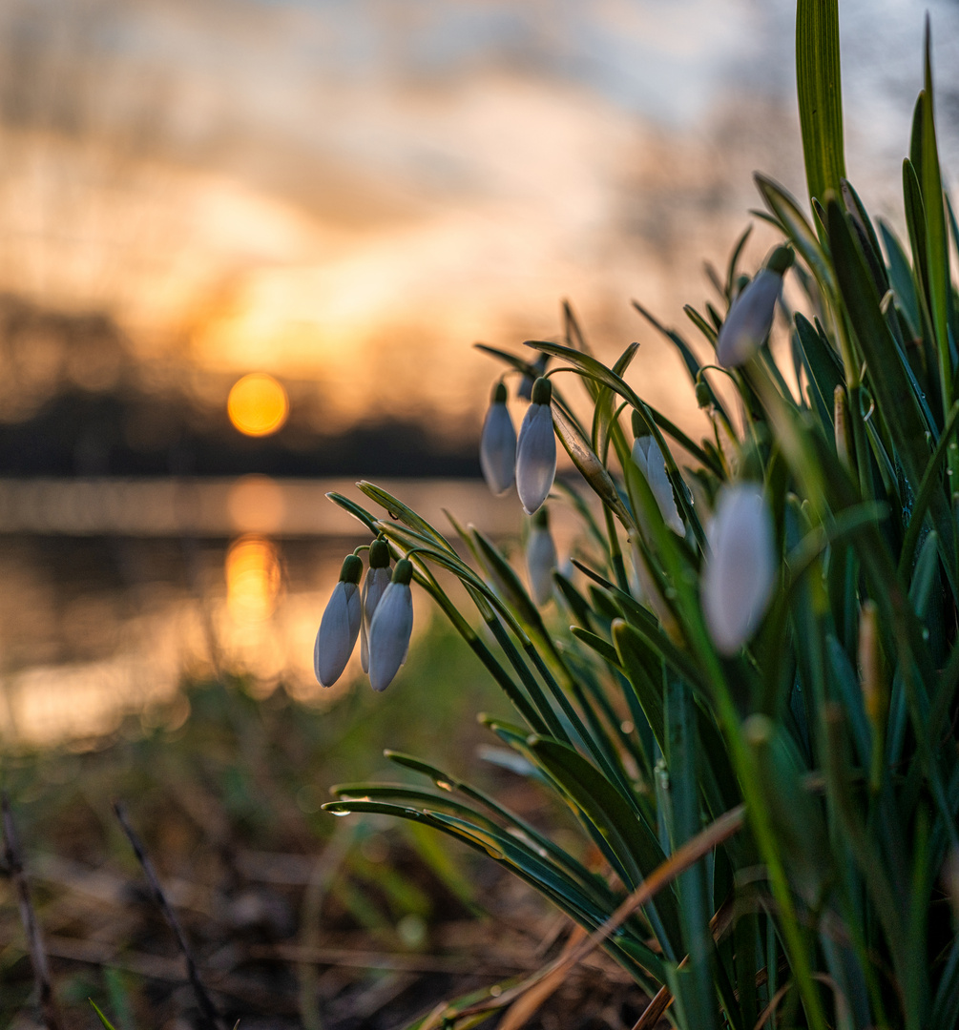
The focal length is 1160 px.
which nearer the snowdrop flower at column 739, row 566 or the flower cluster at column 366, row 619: The snowdrop flower
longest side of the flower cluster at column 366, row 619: 2.8 centimetres
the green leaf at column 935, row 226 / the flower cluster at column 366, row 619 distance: 12.6 centimetres
